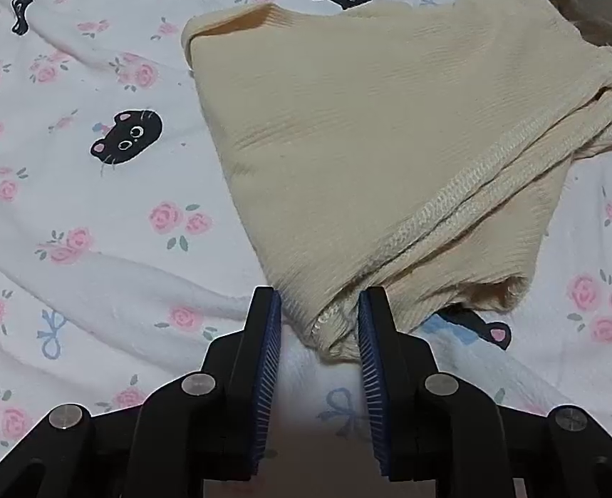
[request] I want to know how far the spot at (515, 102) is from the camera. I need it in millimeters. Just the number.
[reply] 143
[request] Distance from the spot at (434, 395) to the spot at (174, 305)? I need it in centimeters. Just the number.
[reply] 8.7
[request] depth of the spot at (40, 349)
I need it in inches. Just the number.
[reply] 5.0
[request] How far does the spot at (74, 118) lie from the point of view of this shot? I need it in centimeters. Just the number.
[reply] 17.6
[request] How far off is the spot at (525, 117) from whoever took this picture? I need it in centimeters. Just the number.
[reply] 13.8
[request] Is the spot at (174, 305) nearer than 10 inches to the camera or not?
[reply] Yes.
